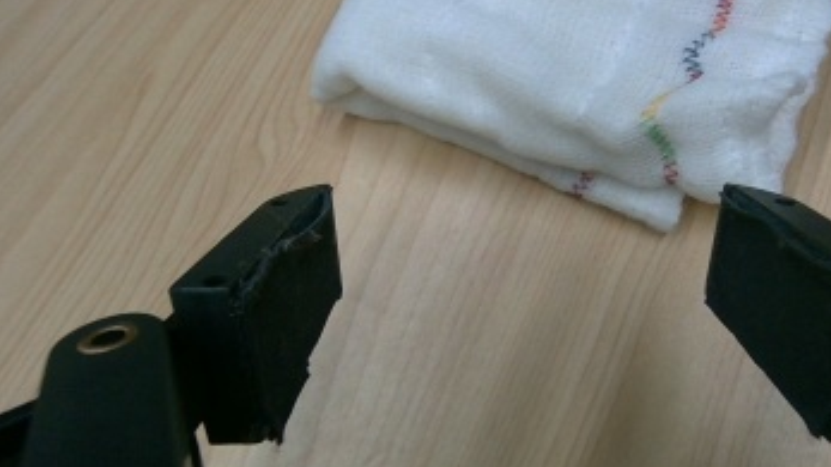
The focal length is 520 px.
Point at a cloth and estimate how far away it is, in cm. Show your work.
Position in the image: (609, 63)
Endpoints: (312, 86), (813, 86)
Size in the image = 813 - 312 = 501 px
True size ≈ 14.6 cm
Depth = focal length · true size / size in the image = 520 · 14.6 / 501 = 15.2 cm
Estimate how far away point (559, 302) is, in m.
0.146
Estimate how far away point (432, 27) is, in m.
0.146
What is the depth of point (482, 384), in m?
0.141
